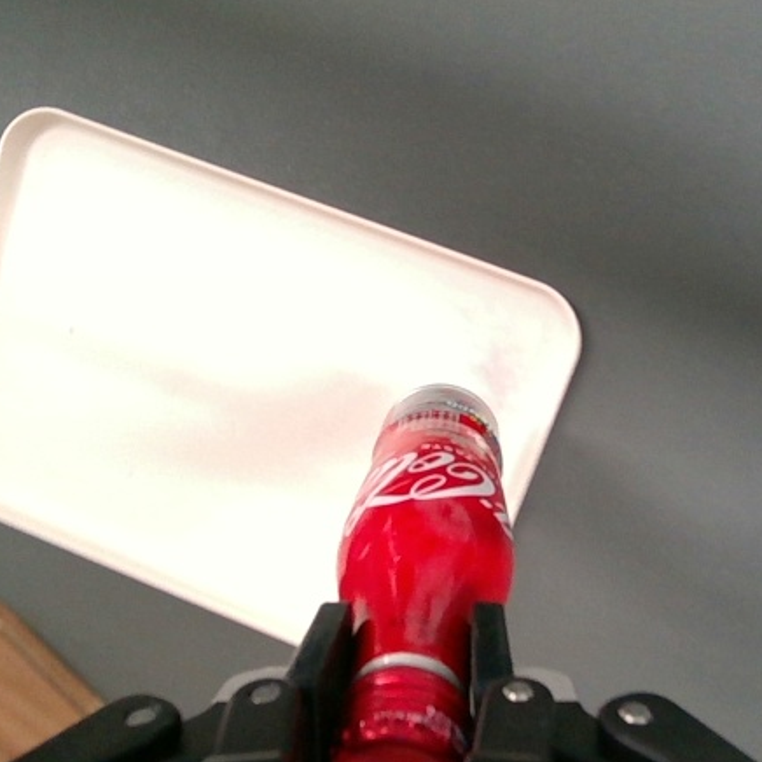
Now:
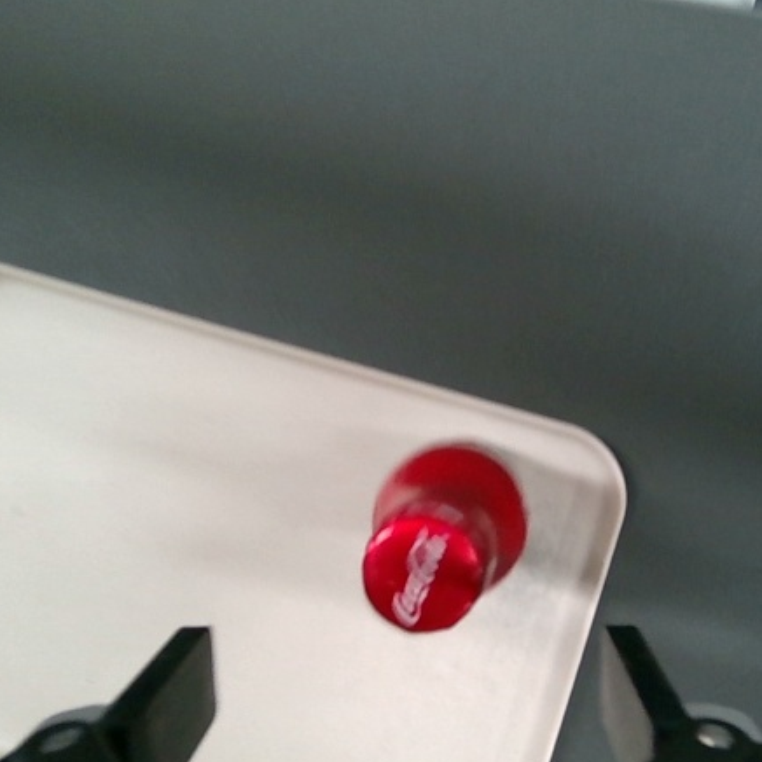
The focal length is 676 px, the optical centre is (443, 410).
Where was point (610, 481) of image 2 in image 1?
[568, 331]
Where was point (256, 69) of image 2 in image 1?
out of view
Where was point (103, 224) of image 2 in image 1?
[156, 82]
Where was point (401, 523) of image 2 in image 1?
moved
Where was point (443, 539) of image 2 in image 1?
moved
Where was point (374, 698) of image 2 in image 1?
hidden
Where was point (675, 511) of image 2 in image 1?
[618, 359]
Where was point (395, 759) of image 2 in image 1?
hidden
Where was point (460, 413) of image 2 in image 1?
[451, 267]
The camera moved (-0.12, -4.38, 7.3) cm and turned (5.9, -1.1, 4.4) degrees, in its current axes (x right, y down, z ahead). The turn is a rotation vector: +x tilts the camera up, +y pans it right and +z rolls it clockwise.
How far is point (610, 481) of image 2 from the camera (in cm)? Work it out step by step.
Same point in image 1: (568, 331)
Lens distortion: small
With the camera's turn undone = (568, 331) rotated by (-5.9, 1.1, -4.4) degrees = (577, 391)
Disparity in y = 391 - 481 = -90 px
Pixels from centre = 391 - 410 = -19 px
Depth = (focal length * move down - pixels from centre * move ahead) / disparity = (676 * (-4.38) - (-19) * 7.3) / (-90) = (-2960.88 - (-138.7)) / (-90) = -2822.18 / (-90) = 31.4 cm
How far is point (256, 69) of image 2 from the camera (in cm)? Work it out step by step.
Same point in image 1: out of view, so can't triangulate
Depth ≈ 32.9 cm
